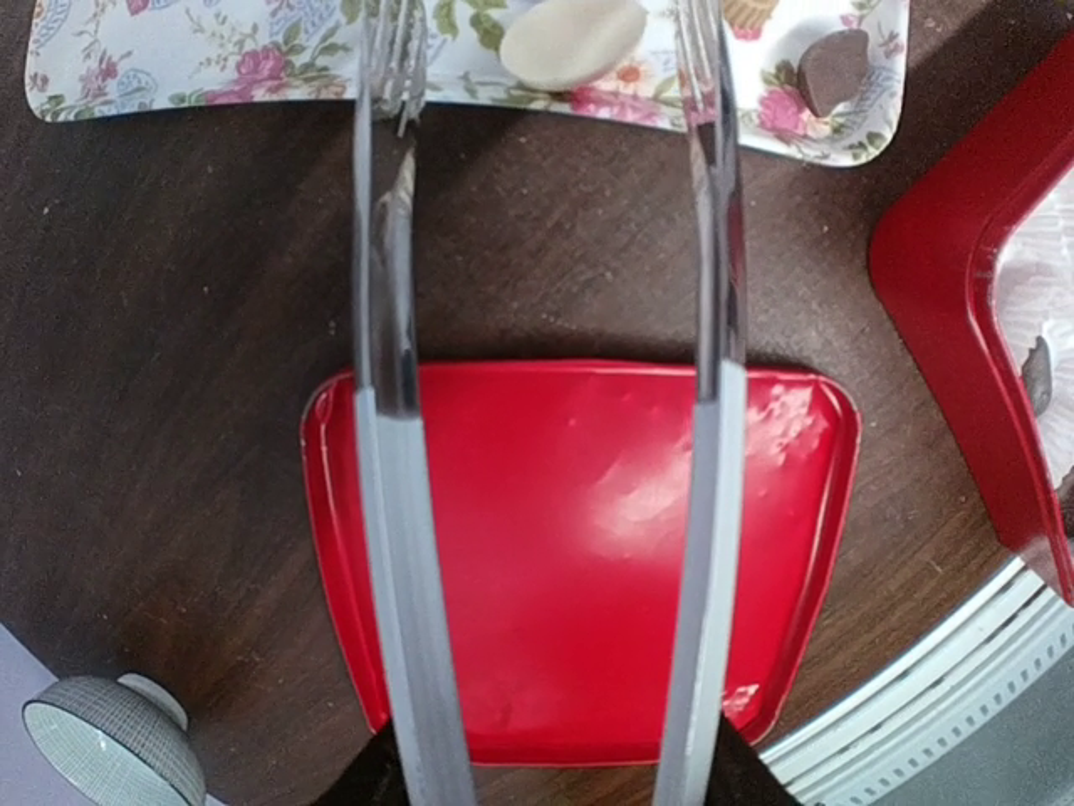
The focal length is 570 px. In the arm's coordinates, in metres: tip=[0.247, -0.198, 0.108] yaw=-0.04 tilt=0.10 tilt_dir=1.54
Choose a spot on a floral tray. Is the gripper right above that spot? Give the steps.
Floral tray: at (173, 66)
Going straight down, the gripper lands at: (558, 482)
Gap right in the image ≈ -0.128 m
Gap up in the image ≈ 0.148 m
Image right, in the arm's axes = (cos(yaw), sin(yaw)) = (cos(-0.04), sin(-0.04)) = (0.999, -0.040)
Image up, in the arm's axes = (-sin(yaw), cos(yaw)) = (0.040, 0.999)
Move = gap right × image right + gap up × image up = -0.128 × (0.999, -0.040) + 0.148 × (0.040, 0.999) = (-0.122, 0.153) m
New position = tip + move = (0.247, -0.198) + (-0.122, 0.153) = (0.125, -0.045) m
Distance to move = √((-0.122)² + 0.153²) = 0.196 m
Lined up (within 0.02 m)? 0.196 ≥ 0.02, so no
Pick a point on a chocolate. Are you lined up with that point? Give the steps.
Chocolate: at (833, 68)
Going straight down, the gripper lands at: (558, 482)
Gap right in the image ≈ 0.079 m
Gap up in the image ≈ 0.136 m
Image right, in the arm's axes = (cos(yaw), sin(yaw)) = (cos(-0.04), sin(-0.04)) = (0.999, -0.040)
Image up, in the arm's axes = (-sin(yaw), cos(yaw)) = (0.040, 0.999)
Move = gap right × image right + gap up × image up = 0.079 × (0.999, -0.040) + 0.136 × (0.040, 0.999) = (0.084, 0.133) m
New position = tip + move = (0.247, -0.198) + (0.084, 0.133) = (0.331, -0.065) m
Distance to move = √(0.084² + 0.133²) = 0.157 m
Lined up (within 0.02 m)? 0.157 ≥ 0.02, so no
